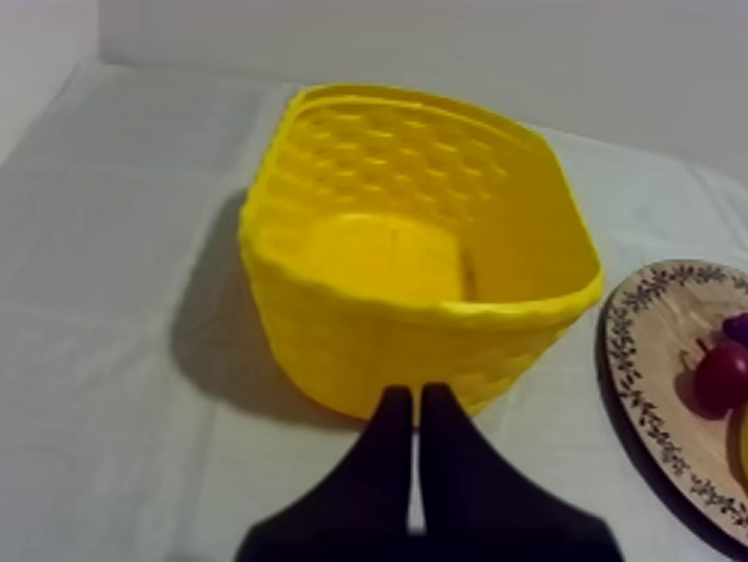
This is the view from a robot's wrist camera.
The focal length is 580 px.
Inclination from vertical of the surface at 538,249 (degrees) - 12 degrees
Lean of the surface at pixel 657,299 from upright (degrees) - 83 degrees
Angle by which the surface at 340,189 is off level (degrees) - 77 degrees
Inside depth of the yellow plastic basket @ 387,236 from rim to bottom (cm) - 11.1 centimeters
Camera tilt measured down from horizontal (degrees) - 41 degrees
